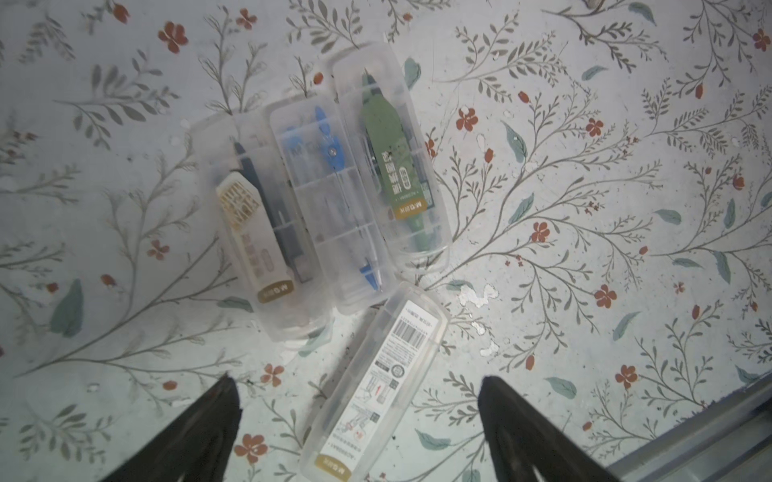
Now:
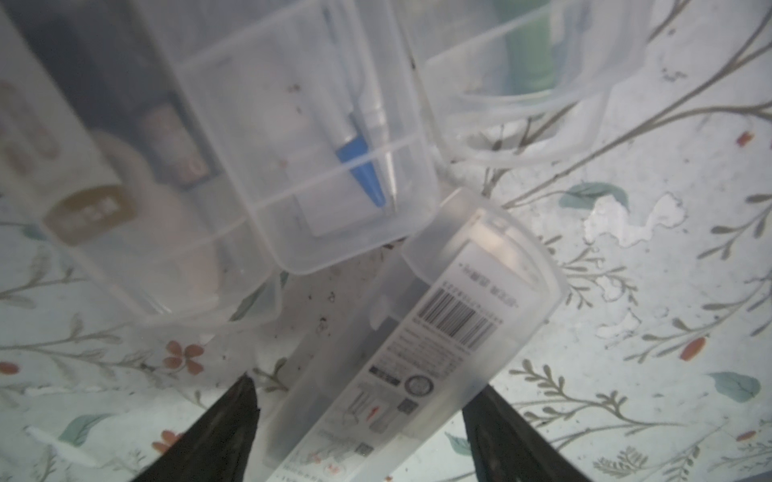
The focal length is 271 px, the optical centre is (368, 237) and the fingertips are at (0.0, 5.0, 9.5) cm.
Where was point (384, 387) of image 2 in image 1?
[382, 373]
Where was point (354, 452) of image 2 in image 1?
[370, 419]
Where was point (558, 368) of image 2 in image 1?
[468, 377]
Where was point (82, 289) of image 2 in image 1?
[233, 333]
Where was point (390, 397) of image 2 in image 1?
[385, 379]
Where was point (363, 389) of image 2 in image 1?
[373, 375]
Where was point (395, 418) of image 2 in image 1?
[388, 392]
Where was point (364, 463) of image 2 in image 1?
[375, 428]
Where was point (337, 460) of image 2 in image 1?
[361, 427]
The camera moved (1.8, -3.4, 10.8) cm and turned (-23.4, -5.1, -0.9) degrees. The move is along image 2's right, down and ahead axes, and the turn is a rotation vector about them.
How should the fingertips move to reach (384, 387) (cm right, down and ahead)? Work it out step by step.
Same point in image 1: (382, 373)
Lens distortion: small
Without the rotation = (382, 373) rotated by (23.4, 5.1, 0.9) degrees = (403, 253)
Disparity in y = 253 - 387 = -134 px
Pixels from centre = 253 - 237 = 16 px
Depth = (focal length × move down - pixels from centre × move ahead) / disparity = (271 × (-3.4) - 16 × 10.8) / (-134) = (-921.4 - 172.8) / (-134) = -1094.2 / (-134) = 8.2 cm
Right of the camera ≈ 0.5 cm
Down from the camera ≈ 4.2 cm
From the fingertips = (right, down, depth) - fingertips = (0.5, 4.2, 8.2) - (0.0, 5.0, 9.5) = (0.5, -0.8, -1.3) cm
Is that point where the fingertips would close? maybe
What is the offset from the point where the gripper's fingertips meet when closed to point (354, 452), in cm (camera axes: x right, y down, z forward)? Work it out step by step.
Same point in image 1: (370, 419)
Lens distortion: small
Without the rotation = (370, 419) rotated by (23.4, 5.1, 0.9) degrees = (391, 288)
Disparity in y = 288 - 452 = -164 px
Pixels from centre = 288 - 237 = 51 px
Depth = (focal length × move down - pixels from centre × move ahead) / disparity = (271 × (-3.4) - 51 × 10.8) / (-164) = (-921.4 - 550.8) / (-164) = -1472.2 / (-164) = 9.0 cm
Right of the camera ≈ -0.4 cm
Down from the camera ≈ 6.7 cm
From the fingertips = (right, down, depth) - fingertips = (-0.4, 6.7, 9.0) - (0.0, 5.0, 9.5) = (-0.4, 1.7, -0.5) cm
Is that point where the fingertips would close? maybe
